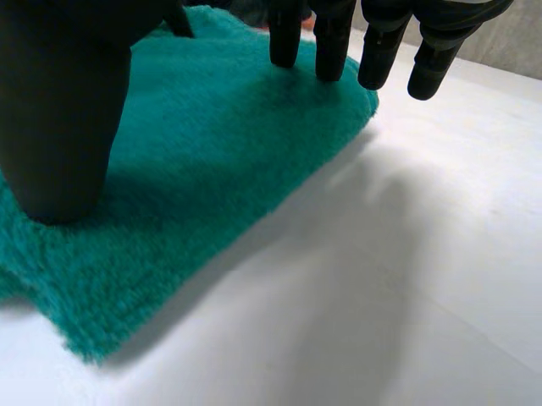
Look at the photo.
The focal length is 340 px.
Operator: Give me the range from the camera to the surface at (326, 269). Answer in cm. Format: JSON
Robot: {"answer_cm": 13.9}
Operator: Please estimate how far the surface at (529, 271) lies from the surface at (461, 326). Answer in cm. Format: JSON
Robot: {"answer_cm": 5.5}
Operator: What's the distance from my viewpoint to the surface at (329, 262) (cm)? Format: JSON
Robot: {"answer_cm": 14.2}
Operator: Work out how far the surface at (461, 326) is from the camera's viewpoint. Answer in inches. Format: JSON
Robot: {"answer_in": 4.8}
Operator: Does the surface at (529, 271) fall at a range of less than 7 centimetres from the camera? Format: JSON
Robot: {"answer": false}
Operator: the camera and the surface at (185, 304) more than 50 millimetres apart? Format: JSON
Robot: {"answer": true}
